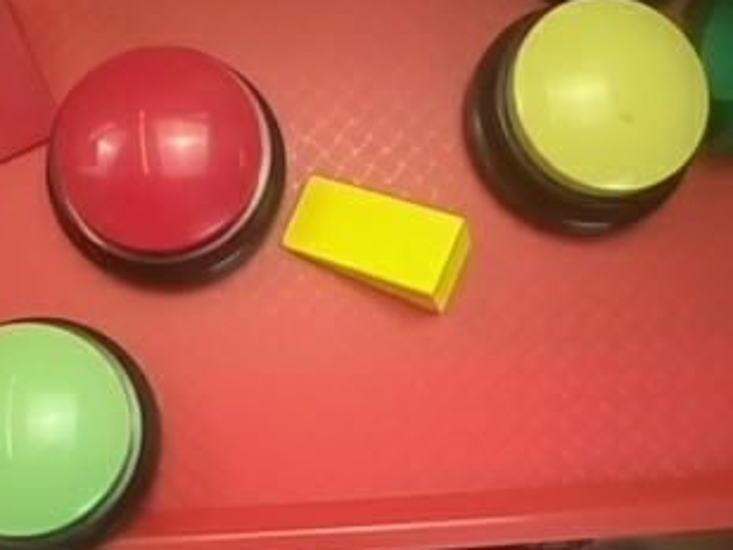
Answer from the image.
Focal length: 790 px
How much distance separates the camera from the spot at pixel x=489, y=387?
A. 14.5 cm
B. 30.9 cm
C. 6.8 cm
B
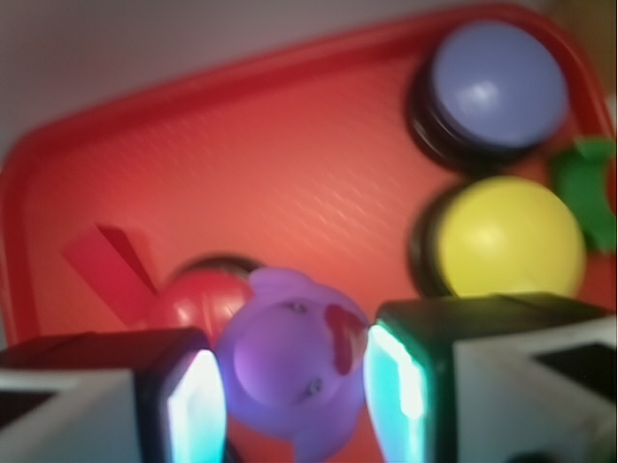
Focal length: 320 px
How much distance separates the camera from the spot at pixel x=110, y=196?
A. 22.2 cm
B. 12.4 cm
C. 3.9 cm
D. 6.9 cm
A
